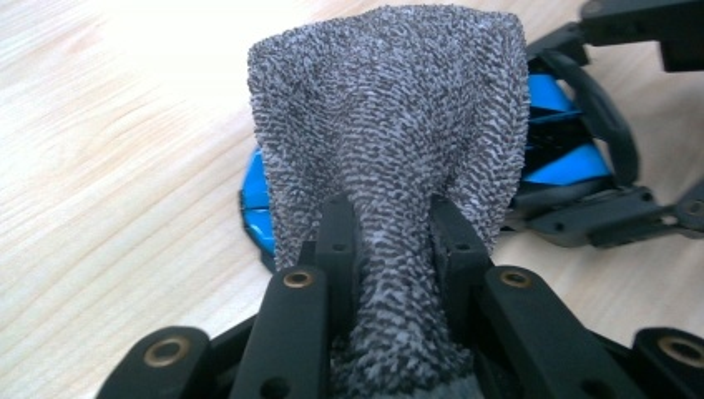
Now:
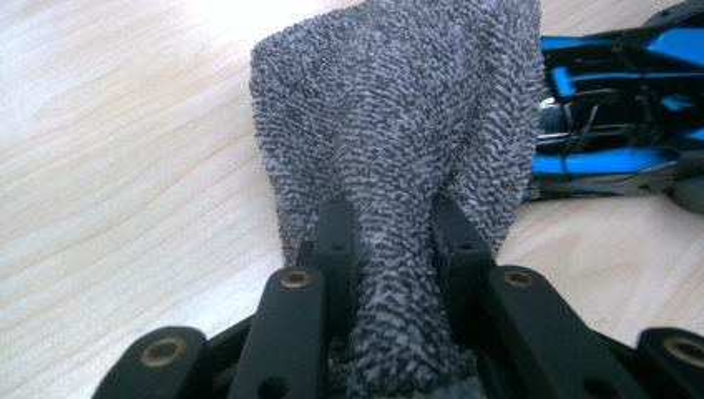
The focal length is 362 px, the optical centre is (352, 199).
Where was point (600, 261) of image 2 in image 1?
hidden
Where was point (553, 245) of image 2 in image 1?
hidden
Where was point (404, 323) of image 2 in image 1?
moved
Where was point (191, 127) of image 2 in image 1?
[72, 225]
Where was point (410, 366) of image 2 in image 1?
moved
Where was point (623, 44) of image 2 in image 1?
moved
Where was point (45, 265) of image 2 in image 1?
out of view
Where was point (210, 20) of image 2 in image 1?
[94, 116]
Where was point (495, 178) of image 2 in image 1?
moved
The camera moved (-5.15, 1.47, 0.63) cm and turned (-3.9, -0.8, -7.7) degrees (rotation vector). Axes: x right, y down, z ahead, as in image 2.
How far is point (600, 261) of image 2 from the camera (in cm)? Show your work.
In image 1: hidden, so can't triangulate
Depth by eye ≈ 13.5 cm
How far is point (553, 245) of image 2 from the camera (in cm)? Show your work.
In image 1: hidden, so can't triangulate
Depth by eye ≈ 13.6 cm
